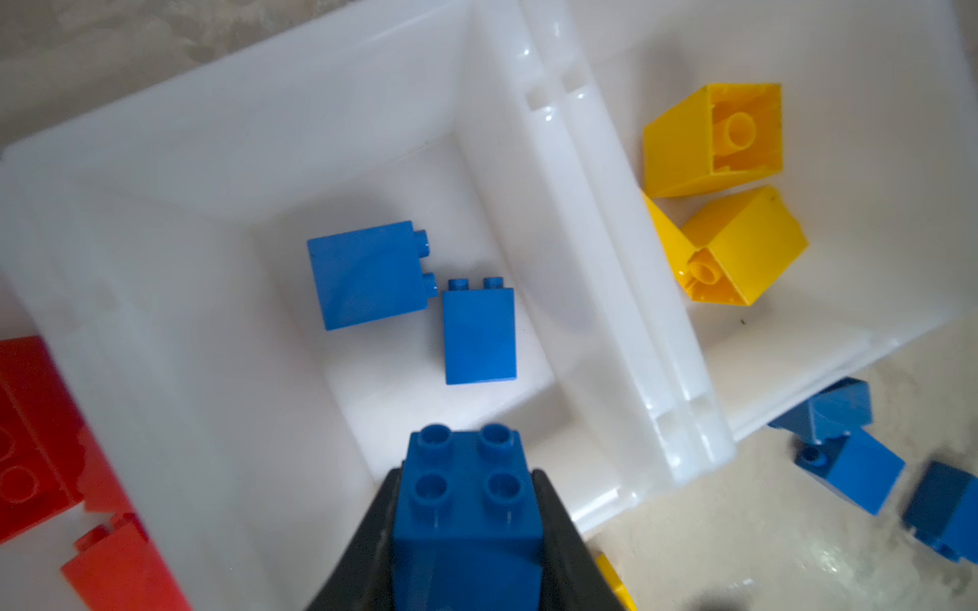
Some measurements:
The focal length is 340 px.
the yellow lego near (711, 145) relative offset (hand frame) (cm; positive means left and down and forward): -9, -8, 8
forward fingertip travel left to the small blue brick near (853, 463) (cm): 6
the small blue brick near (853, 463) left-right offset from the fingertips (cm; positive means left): -20
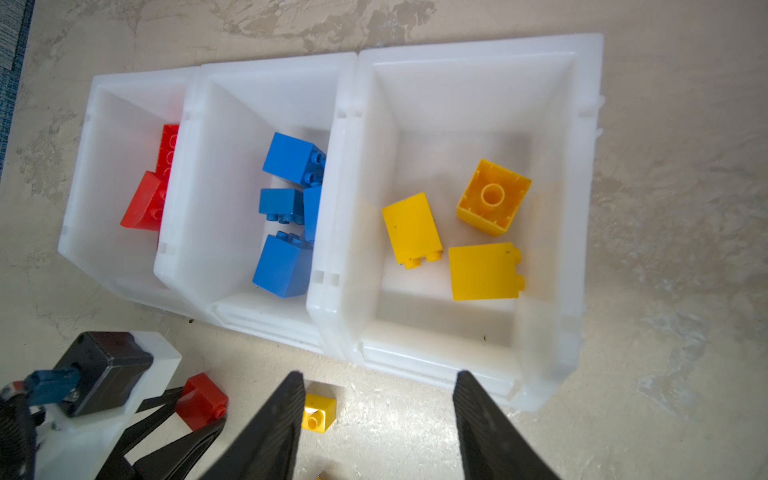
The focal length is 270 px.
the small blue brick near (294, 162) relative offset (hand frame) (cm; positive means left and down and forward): 7, -4, 16
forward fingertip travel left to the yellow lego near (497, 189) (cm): 10
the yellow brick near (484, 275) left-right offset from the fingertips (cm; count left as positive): -7
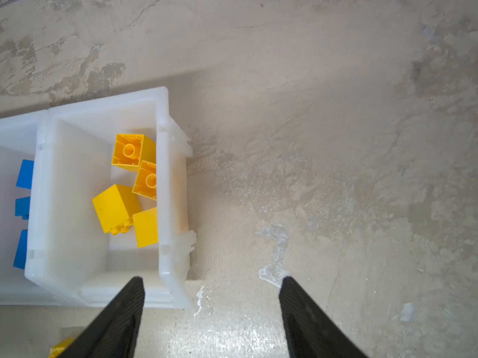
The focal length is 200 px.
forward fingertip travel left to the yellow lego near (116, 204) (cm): 12
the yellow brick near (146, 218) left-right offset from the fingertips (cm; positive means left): 6
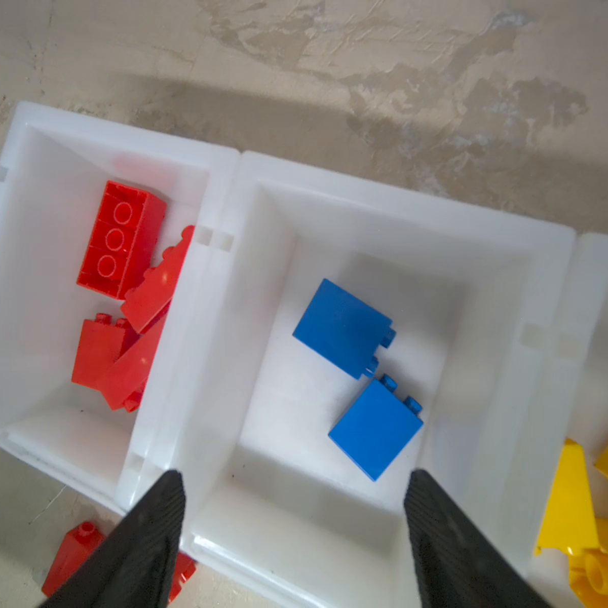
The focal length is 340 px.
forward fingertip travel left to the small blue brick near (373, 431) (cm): 7
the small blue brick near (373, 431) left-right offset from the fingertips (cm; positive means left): -4
